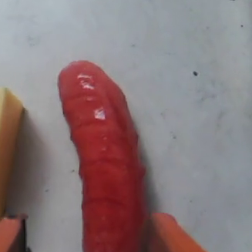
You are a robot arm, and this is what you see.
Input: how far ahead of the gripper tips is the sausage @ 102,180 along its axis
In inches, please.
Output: 1.4
